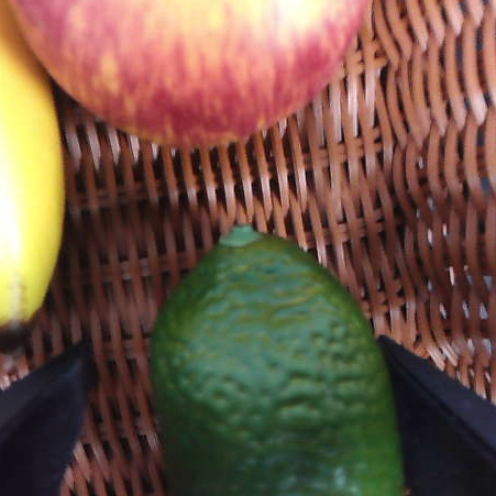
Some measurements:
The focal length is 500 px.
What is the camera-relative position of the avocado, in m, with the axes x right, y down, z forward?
0.007, 0.027, 0.092
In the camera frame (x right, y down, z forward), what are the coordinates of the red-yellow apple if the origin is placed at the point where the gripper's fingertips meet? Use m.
-0.007, -0.060, -0.042
